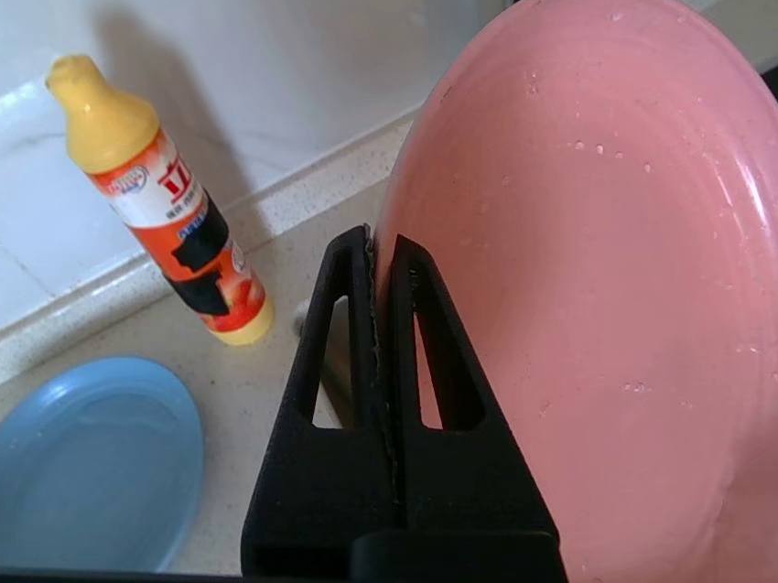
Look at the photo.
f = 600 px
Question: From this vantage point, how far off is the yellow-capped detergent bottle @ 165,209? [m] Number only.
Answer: 0.402

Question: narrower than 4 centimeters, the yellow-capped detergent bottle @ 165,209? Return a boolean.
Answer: False

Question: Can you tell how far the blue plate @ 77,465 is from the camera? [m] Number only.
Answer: 0.459

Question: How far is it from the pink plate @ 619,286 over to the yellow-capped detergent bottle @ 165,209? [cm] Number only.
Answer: 29.0

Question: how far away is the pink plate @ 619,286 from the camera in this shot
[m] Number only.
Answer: 0.197

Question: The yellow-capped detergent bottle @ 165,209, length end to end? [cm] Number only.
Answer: 24.5

